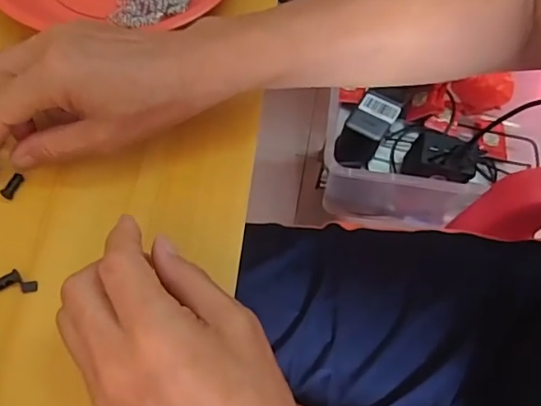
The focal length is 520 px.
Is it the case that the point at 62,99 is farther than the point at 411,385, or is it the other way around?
the point at 411,385

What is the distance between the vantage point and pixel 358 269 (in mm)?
425

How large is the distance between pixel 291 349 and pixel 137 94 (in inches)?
9.62

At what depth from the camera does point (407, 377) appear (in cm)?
41.5

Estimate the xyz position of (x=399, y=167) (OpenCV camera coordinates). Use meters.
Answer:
(0.178, -0.048, 0.752)

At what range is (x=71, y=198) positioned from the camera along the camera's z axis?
313mm

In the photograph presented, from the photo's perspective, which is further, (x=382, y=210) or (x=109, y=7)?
(x=382, y=210)

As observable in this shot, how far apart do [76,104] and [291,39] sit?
0.127 m

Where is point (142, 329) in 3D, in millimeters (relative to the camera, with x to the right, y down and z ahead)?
(-51, 51, 200)

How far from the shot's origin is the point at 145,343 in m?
0.200

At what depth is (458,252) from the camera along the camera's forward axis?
43.2 cm

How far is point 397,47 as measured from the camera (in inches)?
13.14

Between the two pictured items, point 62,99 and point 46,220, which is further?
point 46,220

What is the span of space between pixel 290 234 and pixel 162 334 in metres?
0.270

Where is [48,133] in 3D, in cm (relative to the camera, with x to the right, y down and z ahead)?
(-13.0, -4.0, 29.5)

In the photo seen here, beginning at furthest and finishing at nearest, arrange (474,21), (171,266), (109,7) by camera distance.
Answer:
(109,7)
(474,21)
(171,266)

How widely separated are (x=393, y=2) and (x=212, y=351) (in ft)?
0.747

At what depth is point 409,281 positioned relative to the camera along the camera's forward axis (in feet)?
1.372

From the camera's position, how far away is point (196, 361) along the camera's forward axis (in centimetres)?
20.4

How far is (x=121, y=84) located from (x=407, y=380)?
31.0 cm

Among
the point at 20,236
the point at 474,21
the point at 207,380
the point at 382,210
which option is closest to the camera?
the point at 207,380

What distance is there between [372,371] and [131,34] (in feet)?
1.011

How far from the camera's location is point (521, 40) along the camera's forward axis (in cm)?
34.5
